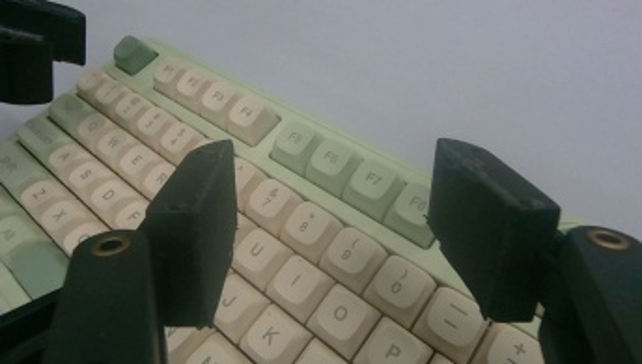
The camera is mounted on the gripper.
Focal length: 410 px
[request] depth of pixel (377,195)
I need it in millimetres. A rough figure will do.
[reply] 147
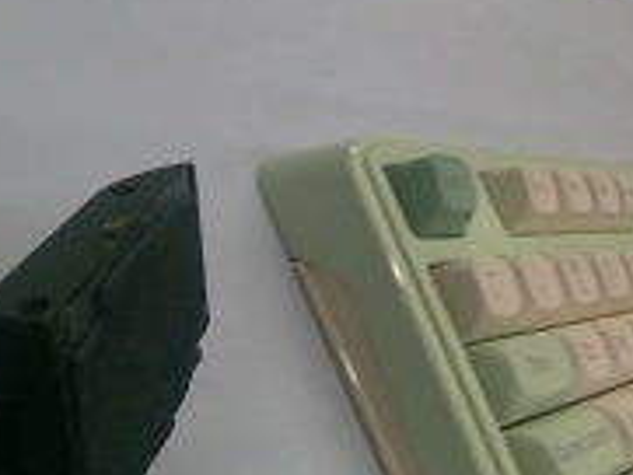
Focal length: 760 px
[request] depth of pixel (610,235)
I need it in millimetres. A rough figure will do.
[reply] 235
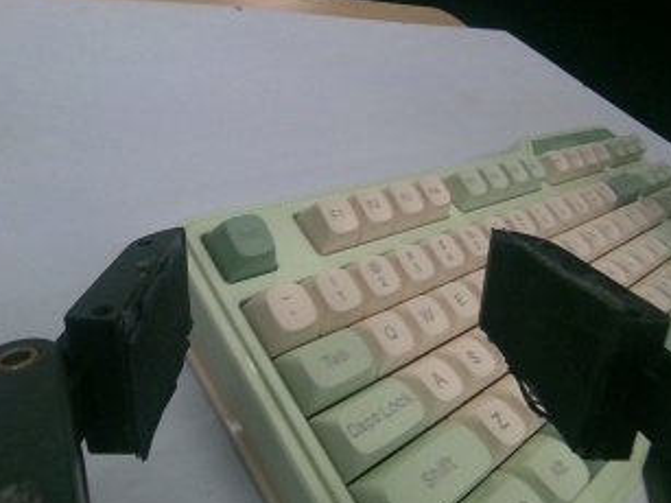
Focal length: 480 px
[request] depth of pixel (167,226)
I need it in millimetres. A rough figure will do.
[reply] 187
